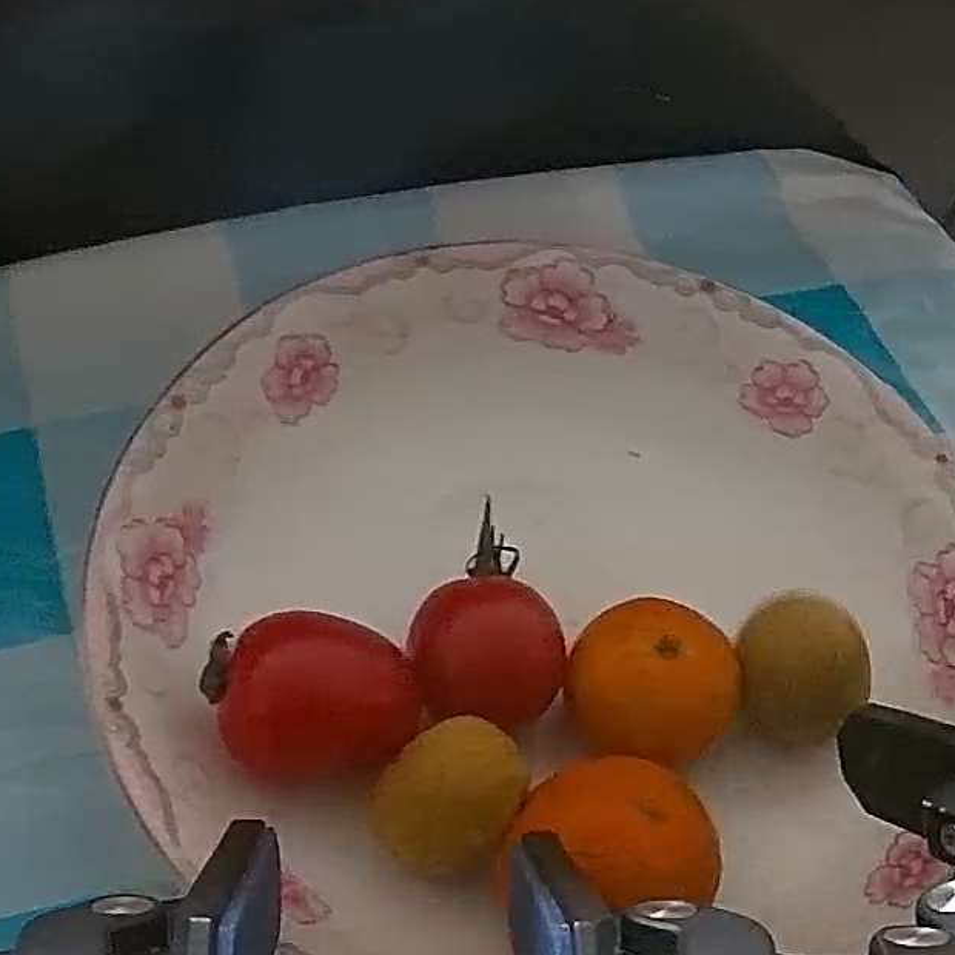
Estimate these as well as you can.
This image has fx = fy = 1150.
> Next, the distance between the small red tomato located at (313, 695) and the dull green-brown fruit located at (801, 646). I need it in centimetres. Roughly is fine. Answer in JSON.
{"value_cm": 9}
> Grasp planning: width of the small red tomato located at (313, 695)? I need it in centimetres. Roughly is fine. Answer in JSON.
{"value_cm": 3}
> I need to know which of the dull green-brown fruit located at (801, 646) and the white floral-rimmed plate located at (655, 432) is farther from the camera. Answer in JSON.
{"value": "white floral-rimmed plate"}
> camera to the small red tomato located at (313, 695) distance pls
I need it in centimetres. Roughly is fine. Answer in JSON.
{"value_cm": 19}
